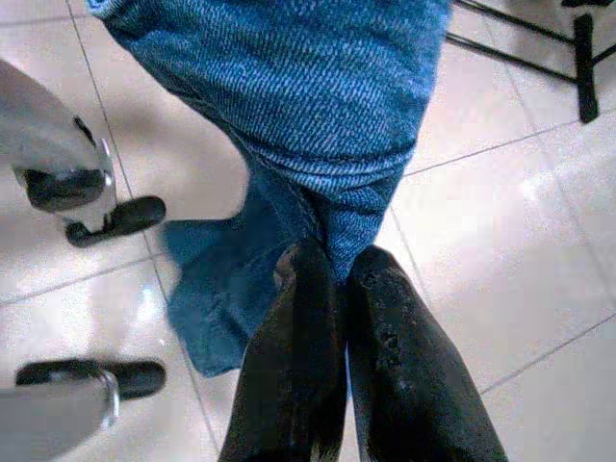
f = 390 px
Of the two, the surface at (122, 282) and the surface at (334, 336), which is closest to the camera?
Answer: the surface at (334, 336)
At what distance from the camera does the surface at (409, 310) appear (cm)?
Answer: 6.7 cm
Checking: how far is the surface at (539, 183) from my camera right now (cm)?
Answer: 103.5 cm
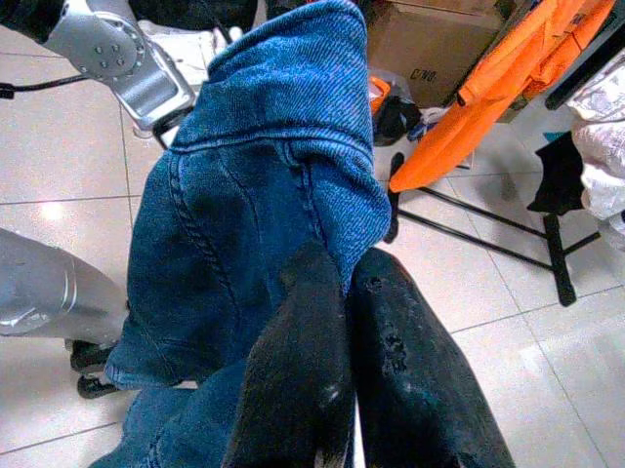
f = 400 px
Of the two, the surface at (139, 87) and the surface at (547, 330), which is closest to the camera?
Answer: the surface at (139, 87)
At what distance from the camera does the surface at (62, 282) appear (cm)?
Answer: 42.0 cm
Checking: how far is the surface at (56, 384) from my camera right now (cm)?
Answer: 82.1 cm
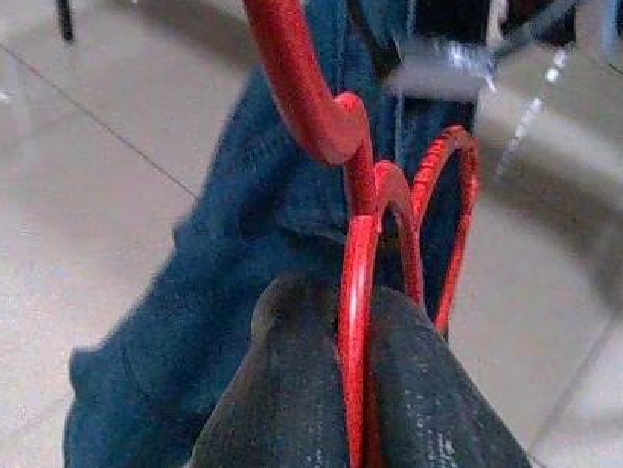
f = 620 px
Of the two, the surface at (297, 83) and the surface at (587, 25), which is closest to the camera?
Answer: the surface at (297, 83)
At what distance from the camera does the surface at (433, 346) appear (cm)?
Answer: 7.4 cm
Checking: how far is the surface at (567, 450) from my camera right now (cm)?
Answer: 96.7 cm
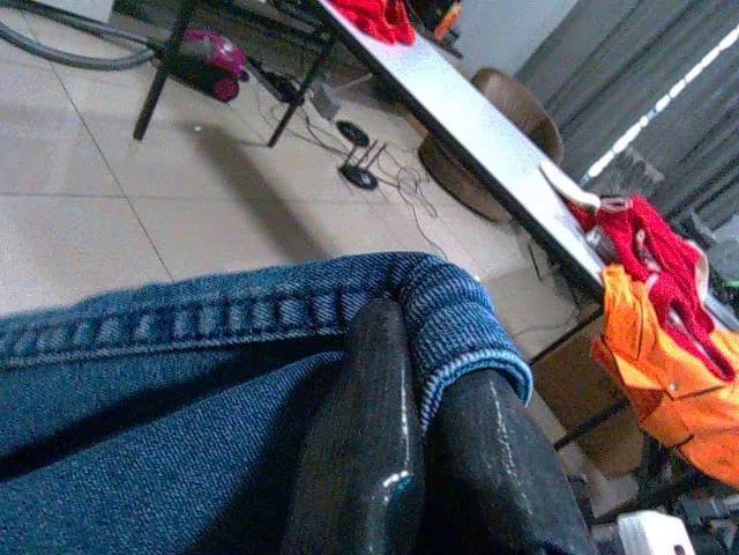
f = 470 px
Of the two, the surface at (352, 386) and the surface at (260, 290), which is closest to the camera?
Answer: the surface at (352, 386)
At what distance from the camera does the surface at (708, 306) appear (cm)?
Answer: 109.9 cm
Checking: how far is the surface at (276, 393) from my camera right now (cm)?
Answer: 9.0 cm
